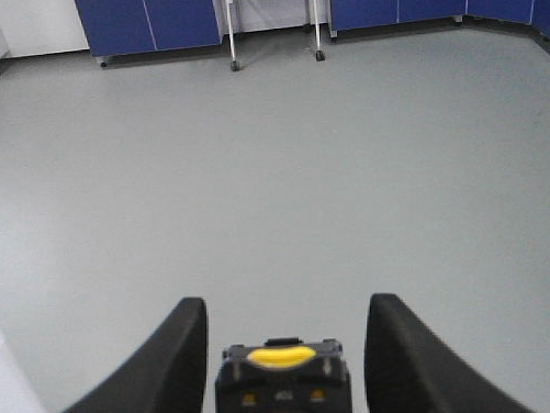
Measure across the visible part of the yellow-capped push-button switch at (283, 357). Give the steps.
Physical size ≈ 1.5 cm
Endpoints: (248, 359), (313, 356)
Size in the image = √((313 − 248)² + (359 − 356)²) = 65 px
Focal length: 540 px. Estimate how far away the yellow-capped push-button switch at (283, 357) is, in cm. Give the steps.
Distance = focal length × physical size / size in the image = 540 × 1.5 / 65 = 12.5 cm
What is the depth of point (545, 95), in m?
2.398
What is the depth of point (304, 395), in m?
0.120
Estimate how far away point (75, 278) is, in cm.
173.8
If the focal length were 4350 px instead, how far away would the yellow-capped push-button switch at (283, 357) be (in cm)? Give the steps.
Distance = focal length × physical size / size in the image = 4350 × 1.5 / 65 = 100.4 cm
